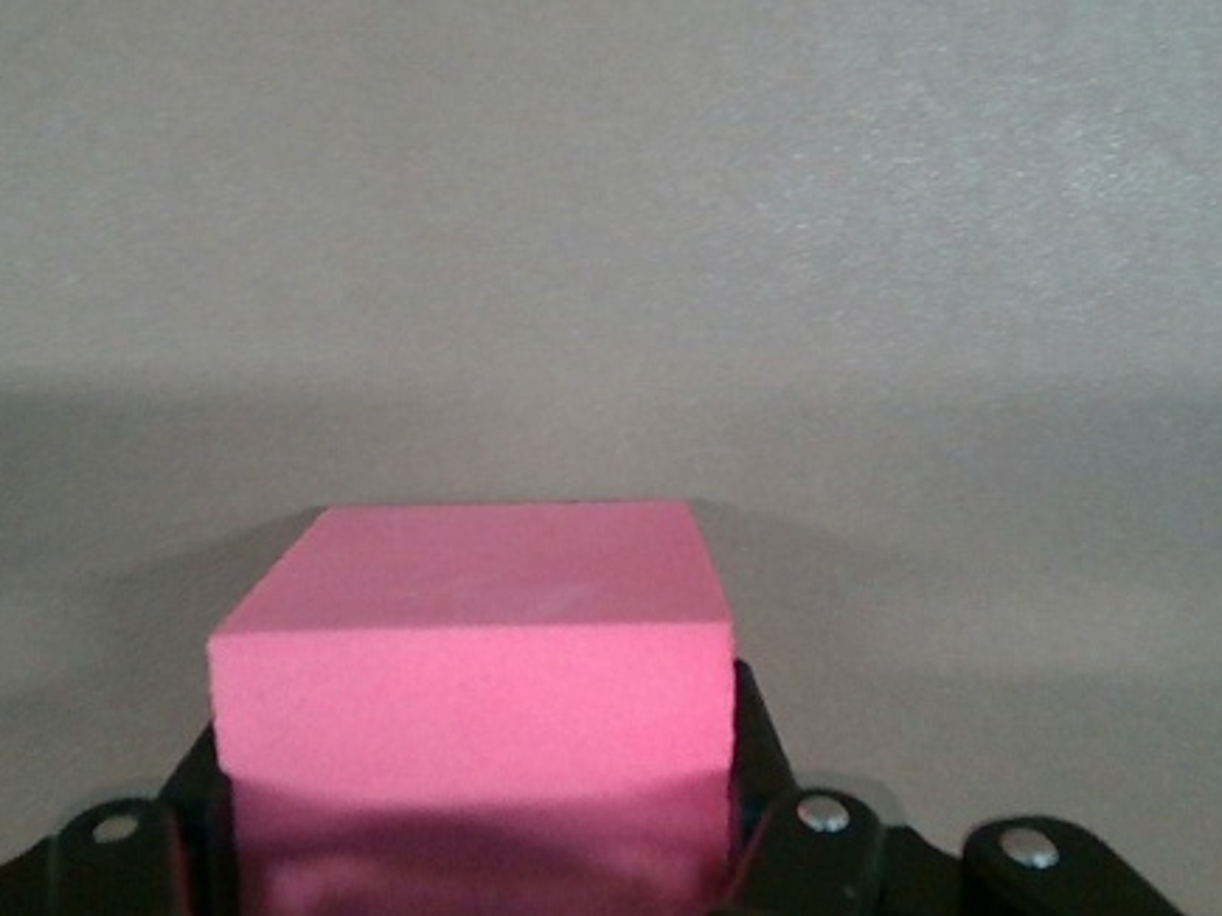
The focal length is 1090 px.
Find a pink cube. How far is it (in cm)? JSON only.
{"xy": [473, 698], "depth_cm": 11.6}
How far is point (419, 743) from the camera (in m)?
0.116
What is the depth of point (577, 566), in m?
0.140
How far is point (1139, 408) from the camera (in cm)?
18.9
